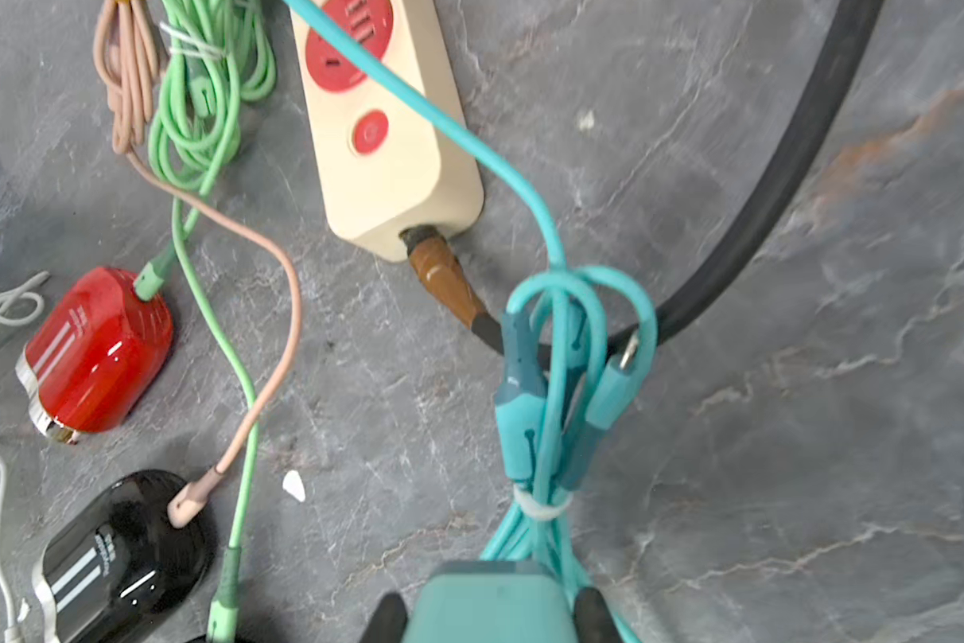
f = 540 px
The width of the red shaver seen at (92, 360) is 2.0 in.
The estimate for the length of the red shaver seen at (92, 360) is 2.9 in.
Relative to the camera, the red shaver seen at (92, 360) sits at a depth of 8.9 in.
